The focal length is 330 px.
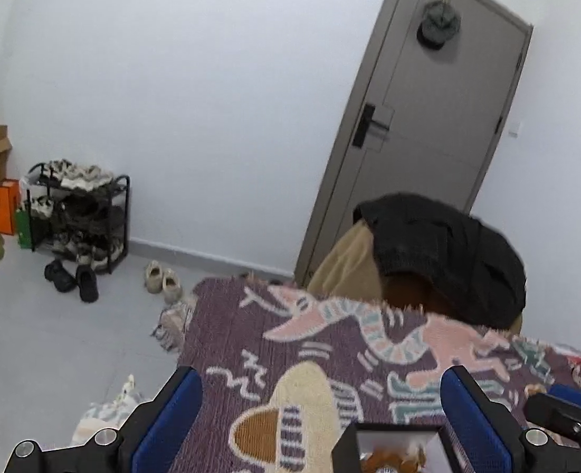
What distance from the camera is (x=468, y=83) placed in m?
1.434

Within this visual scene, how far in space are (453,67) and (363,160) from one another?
734 millimetres

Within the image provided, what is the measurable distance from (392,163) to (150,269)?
4.555 feet

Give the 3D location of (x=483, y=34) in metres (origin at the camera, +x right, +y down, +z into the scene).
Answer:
(1.002, -1.164, 1.301)

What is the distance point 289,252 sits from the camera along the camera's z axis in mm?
1844

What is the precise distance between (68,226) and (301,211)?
131.4 centimetres

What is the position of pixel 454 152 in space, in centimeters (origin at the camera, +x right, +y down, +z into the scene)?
(89.0, -48.7, 159.9)

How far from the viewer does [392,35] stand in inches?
53.14

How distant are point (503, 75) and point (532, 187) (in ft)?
2.326

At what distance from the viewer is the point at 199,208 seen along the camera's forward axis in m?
1.724

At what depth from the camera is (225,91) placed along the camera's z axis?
4.855 ft

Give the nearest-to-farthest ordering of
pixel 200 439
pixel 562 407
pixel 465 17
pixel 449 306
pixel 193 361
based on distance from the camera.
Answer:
pixel 562 407 → pixel 200 439 → pixel 193 361 → pixel 449 306 → pixel 465 17

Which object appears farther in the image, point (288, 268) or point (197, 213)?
point (288, 268)

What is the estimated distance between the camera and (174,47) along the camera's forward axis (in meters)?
1.370

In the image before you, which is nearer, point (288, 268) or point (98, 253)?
point (98, 253)

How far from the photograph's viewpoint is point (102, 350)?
1131 mm

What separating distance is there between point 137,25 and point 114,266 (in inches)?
52.14

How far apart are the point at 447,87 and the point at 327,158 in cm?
76.3

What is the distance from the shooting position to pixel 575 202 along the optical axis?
940 mm

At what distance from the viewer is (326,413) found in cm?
31.2

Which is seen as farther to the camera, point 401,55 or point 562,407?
point 401,55

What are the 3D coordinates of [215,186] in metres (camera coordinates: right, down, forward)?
(-0.398, -0.269, 1.676)

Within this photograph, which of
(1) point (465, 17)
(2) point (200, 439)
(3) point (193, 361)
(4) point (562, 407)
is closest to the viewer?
(4) point (562, 407)
